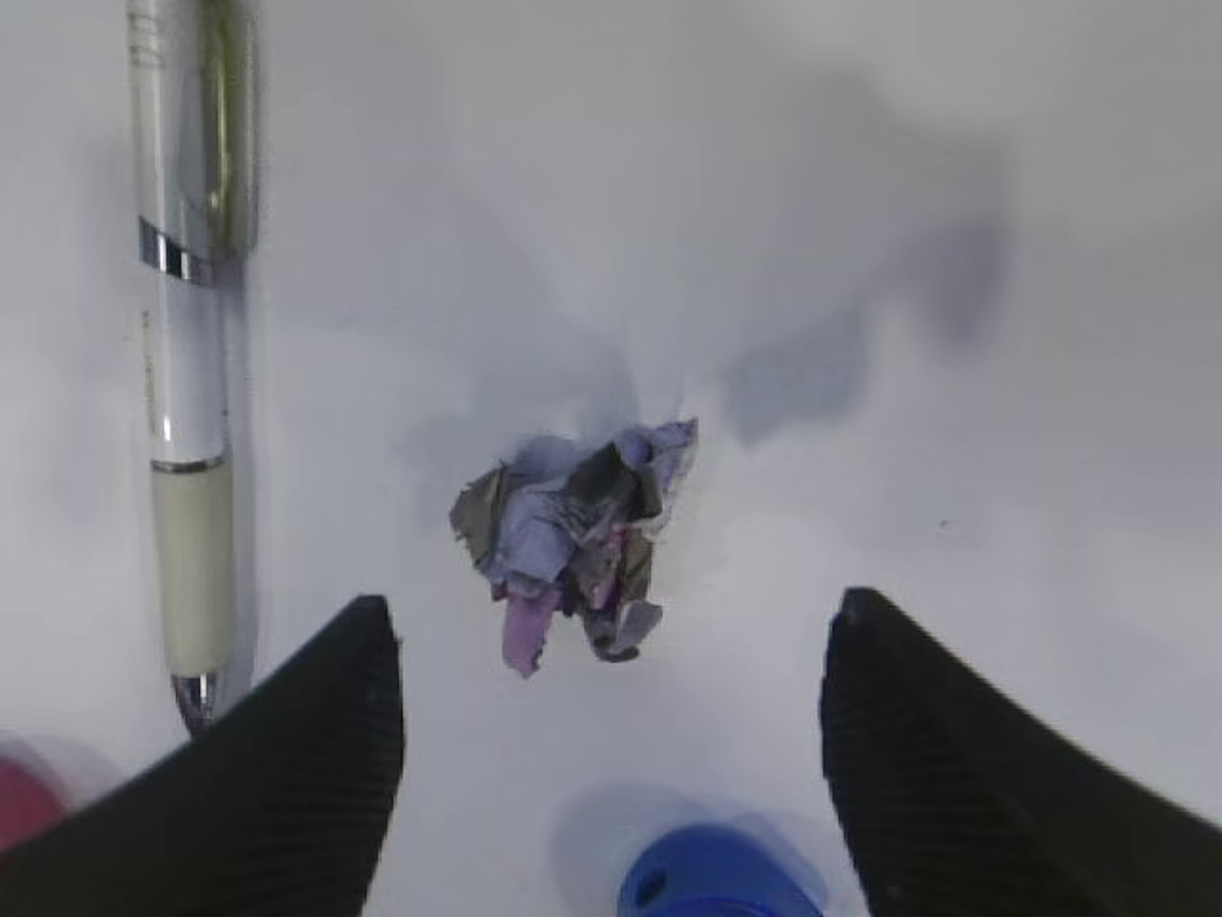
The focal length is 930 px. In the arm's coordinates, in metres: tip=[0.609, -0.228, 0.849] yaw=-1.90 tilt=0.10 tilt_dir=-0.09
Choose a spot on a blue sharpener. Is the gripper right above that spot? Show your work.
Blue sharpener: pixel (715, 875)
Going straight down, the gripper lands at: (606, 529)
Offset right in the picture ≈ 0.021 m
Offset up in the picture ≈ -0.073 m
Picture right, in the arm's axes = (cos(yaw), sin(yaw)) = (cos(-1.90), sin(-1.90)) = (-0.323, -0.946)
Picture up, in the arm's axes = (-sin(yaw), cos(yaw)) = (0.946, -0.323)
Move = offset right · picture right + offset up · picture up = 0.021 · (-0.323, -0.946) + (-0.073) · (0.946, -0.323) = (-0.076, 0.004) m
New position = tip + move = (0.609, -0.228) + (-0.076, 0.004) = (0.533, -0.224) m
Distance to move = √((-0.076)² + 0.004²) = 0.076 m
Lined up (within 0.02 m)? 0.076 ≥ 0.02, so no
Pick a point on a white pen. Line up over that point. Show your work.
White pen: pixel (188, 344)
Going straight down, the gripper lands at: (606, 529)
Offset right in the picture ≈ -0.069 m
Offset up in the picture ≈ 0.024 m
Picture right, in the arm's axes = (cos(yaw), sin(yaw)) = (cos(-1.90), sin(-1.90)) = (-0.323, -0.946)
Picture up, in the arm's axes = (-sin(yaw), cos(yaw)) = (0.946, -0.323)
Move = offset right · picture right + offset up · picture up = -0.069 · (-0.323, -0.946) + 0.024 · (0.946, -0.323) = (0.045, 0.058) m
New position = tip + move = (0.609, -0.228) + (0.045, 0.058) = (0.654, -0.170) m
Distance to move = √(0.045² + 0.058²) = 0.073 m
Lined up to begin with (within 0.02 m)? 0.073 ≥ 0.02, so no
